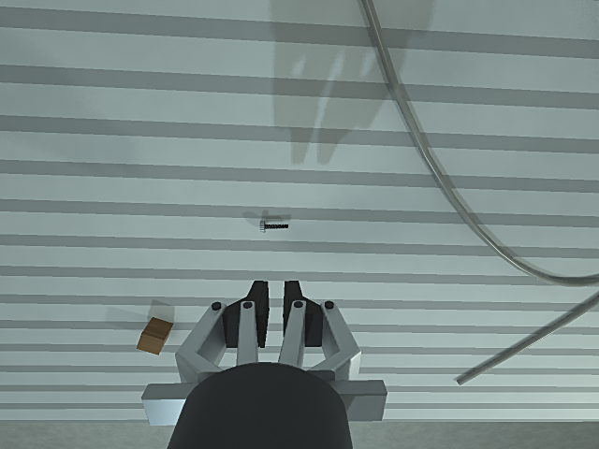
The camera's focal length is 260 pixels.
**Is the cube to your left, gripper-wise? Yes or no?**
yes

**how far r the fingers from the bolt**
Distance is 6.3 cm.

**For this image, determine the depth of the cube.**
About 22.9 cm.

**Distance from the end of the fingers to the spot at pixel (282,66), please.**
Around 14.3 cm, I'd say.

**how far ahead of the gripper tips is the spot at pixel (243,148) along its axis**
Something like 6.5 cm.

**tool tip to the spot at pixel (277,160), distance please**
approx 9.5 cm

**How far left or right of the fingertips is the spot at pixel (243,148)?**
Probably 2.5 cm left.

